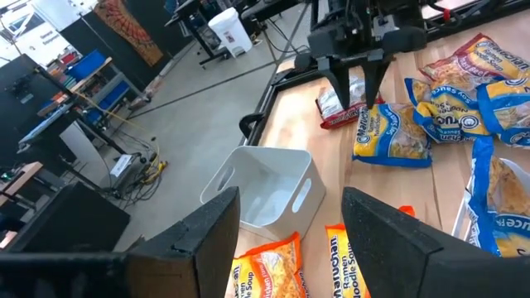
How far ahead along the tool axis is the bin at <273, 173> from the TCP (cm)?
I'd say 40.0 centimeters.
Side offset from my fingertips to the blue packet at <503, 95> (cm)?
From here, 30.0 centimeters to the right.
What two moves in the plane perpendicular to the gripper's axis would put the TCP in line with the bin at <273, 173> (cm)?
It's 0.1 centimeters to the right and 17.2 centimeters down.
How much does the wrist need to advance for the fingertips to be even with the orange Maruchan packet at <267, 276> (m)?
0.192 meters forward.
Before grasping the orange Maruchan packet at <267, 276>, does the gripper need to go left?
Yes
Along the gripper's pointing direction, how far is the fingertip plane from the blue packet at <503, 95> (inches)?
10.2 inches along the approach axis.
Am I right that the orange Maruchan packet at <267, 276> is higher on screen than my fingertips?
No.
